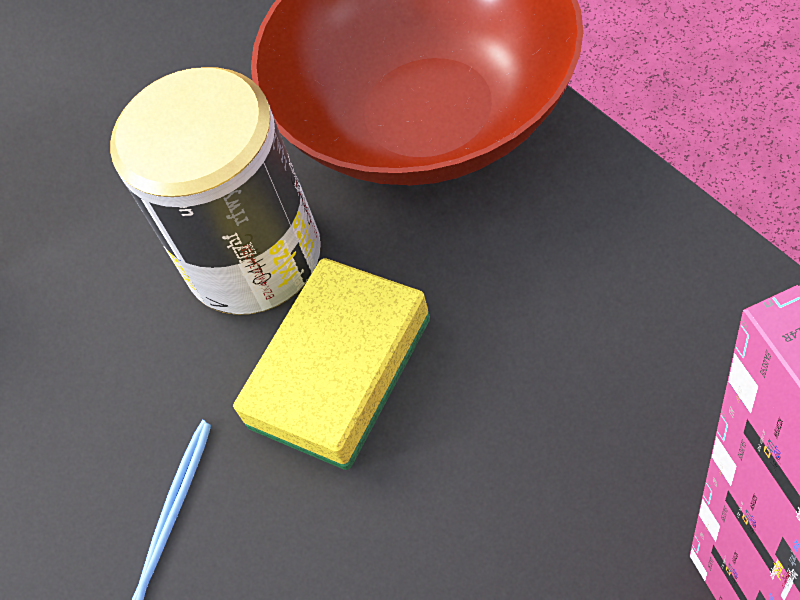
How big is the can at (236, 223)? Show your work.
Real size ≈ 12.5 cm
Opposite edges: (163, 77), (277, 305)
Size in pixels = √((277 − 163)² + (305 − 77)²) = 255 px
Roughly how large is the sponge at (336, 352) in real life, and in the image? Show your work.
Real size ≈ 9.1 cm
Opposite edges: (287, 445), (377, 276)
Size in pixels = √((377 − 287)² + (445 − 276)²) = 191 px
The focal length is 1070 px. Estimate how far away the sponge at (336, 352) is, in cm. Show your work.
Depth = focal length × real size ÷ size in pixels = 1070 × 9.1 ÷ 191 = 51.0 cm
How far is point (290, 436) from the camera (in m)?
0.49
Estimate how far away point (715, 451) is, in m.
0.36
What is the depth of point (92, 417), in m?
0.54
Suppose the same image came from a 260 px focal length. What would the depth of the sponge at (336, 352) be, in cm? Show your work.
Depth = focal length × real size ÷ size in pixels = 260 × 9.1 ÷ 191 = 12.4 cm
